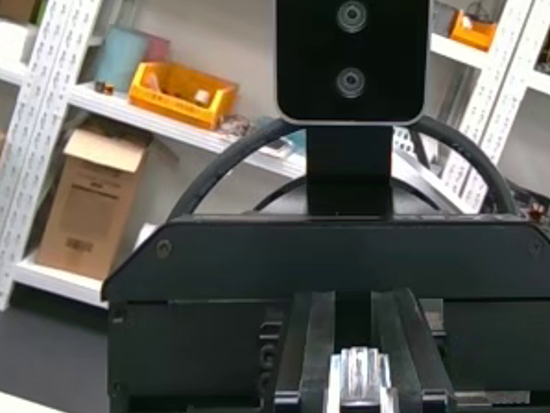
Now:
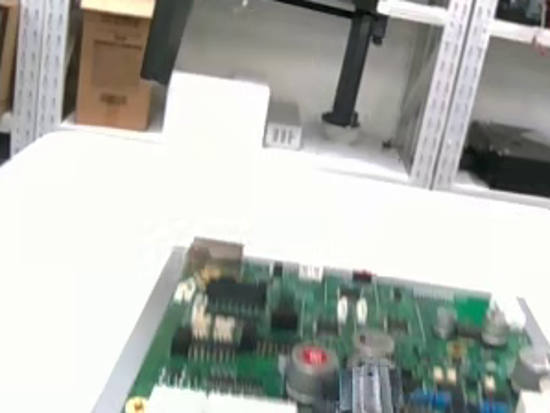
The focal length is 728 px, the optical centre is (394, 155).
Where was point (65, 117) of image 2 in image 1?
[26, 255]
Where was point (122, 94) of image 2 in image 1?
[89, 241]
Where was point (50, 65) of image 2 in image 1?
[22, 202]
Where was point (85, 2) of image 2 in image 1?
[70, 148]
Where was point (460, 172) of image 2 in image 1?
hidden
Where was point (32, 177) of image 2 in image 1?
out of view
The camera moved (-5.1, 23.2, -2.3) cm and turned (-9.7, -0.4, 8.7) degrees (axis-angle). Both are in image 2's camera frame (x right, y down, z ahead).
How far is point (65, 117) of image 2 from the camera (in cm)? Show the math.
Match in image 1: (26, 255)
Lens distortion: small
With the camera's turn undone = (26, 255) rotated by (9.7, 0.4, -8.7) degrees = (48, 184)
Parallax in y = 184 - 117 = 67 px
Pixels from centre = 184 - 155 = 29 px
Depth = (focal length * move down - pixels from centre * move ahead) / parallax = (728 * 23.2 - 29 * (-2.3)) / 67 = (16889.6 - (-66.7)) / 67 = 16956.3 / 67 = 253.1 cm
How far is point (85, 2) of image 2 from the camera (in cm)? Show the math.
Match in image 1: (70, 148)
Lens distortion: small
With the camera's turn undone = (70, 148) rotated by (9.7, 0.4, -8.7) degrees = (66, 74)
Parallax in y = 74 - 2 = 72 px
Pixels from centre = 74 - 155 = -81 px
Depth = (focal length * move down - pixels from centre * move ahead) / parallax = (728 * 23.2 - (-81) * (-2.3)) / 72 = (16889.6 - 186.3) / 72 = 16703.3 / 72 = 232.0 cm
